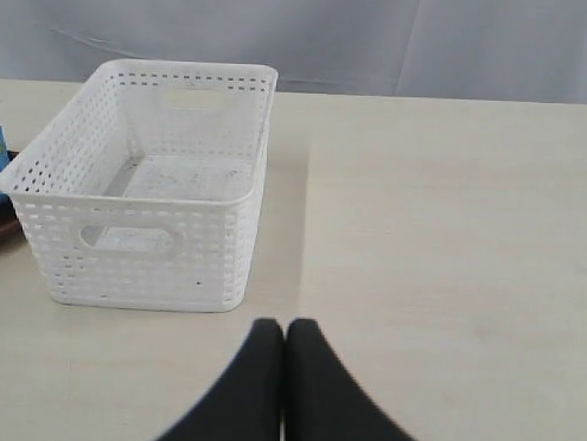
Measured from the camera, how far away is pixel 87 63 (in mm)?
1076

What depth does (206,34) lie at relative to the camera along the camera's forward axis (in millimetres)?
1042

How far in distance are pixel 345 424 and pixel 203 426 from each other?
1.9 centimetres

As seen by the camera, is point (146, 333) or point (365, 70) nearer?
point (146, 333)

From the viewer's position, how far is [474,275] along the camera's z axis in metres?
0.42

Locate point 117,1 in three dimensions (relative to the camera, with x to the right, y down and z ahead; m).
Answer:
(-0.307, -0.382, 1.012)

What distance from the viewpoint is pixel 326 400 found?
0.276 ft

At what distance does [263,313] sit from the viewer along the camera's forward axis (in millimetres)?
382

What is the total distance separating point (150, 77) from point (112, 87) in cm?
3.3

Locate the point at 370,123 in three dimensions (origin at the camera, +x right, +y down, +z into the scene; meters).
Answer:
(0.081, -0.102, 0.621)

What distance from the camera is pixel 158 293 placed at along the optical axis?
0.37 metres

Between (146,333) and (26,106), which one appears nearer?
(146,333)

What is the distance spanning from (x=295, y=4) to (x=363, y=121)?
47.2 cm

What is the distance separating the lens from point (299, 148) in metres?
0.57

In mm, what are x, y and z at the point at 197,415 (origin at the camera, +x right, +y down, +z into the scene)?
(-13, 26, 78)

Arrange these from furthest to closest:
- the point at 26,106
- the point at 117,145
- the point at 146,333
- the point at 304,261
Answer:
1. the point at 26,106
2. the point at 117,145
3. the point at 304,261
4. the point at 146,333

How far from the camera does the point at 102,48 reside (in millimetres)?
1057

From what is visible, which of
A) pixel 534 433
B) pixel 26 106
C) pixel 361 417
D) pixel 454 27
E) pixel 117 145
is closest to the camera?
pixel 361 417

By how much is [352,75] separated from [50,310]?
0.81 meters

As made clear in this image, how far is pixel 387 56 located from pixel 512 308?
0.74 metres

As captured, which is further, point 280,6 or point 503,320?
point 280,6

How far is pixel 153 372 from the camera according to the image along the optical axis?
33.9 cm

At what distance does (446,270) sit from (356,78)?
28.14 inches
